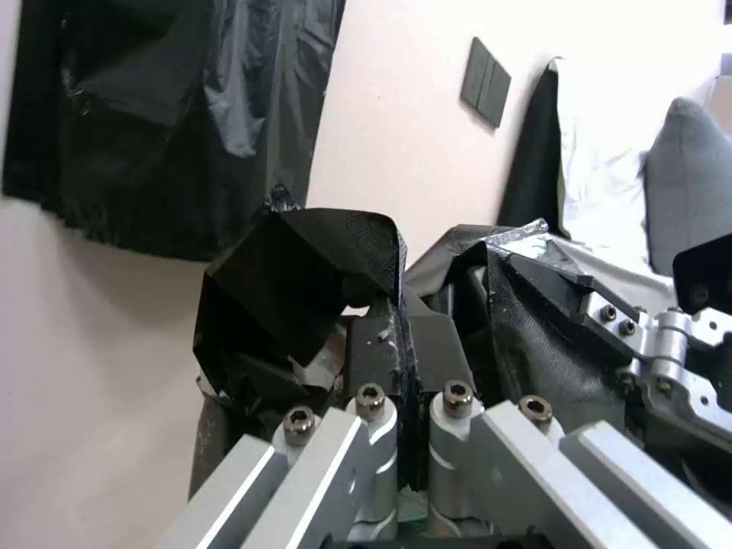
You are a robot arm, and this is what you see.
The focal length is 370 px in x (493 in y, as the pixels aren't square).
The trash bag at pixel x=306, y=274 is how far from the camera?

17.1 centimeters

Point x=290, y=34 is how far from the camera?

40.1 centimeters

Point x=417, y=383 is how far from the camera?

11.7 centimeters

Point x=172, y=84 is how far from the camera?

31.0 centimeters

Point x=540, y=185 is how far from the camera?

92.4 centimeters

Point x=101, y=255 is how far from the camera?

37.2 centimeters

